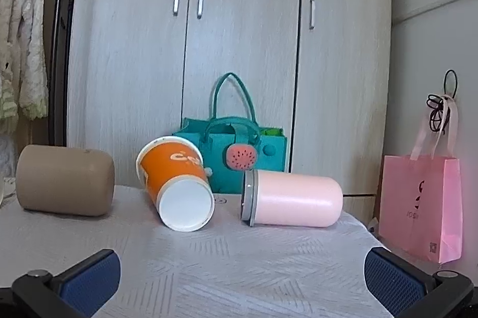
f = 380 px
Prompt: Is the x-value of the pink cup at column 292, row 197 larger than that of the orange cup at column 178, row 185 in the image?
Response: yes

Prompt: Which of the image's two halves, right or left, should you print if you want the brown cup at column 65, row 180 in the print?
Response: left

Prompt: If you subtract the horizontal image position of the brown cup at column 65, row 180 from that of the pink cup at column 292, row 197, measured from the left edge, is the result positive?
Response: yes

